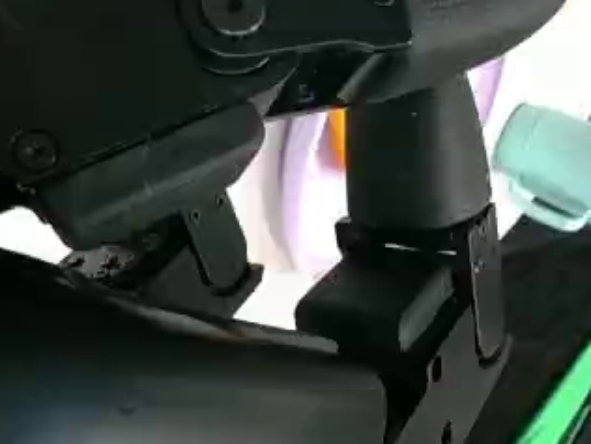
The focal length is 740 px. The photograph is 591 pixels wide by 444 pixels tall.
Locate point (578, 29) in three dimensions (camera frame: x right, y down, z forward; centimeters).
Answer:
(25.2, -17.3, 62.5)

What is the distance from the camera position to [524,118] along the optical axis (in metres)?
0.573

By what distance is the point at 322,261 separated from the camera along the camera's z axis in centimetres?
39.1

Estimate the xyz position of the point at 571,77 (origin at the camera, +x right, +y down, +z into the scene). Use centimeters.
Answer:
(26.3, -13.8, 67.1)

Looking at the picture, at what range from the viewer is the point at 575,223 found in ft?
1.768

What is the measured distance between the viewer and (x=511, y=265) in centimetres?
106.9

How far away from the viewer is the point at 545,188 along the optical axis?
1.836 feet

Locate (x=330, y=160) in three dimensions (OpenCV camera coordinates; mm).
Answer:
(18, -30, 361)

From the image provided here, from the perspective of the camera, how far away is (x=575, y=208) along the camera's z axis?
0.547m

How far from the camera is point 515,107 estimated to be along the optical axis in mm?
577

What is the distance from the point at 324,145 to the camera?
347 mm

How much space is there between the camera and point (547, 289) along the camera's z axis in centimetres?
103.0
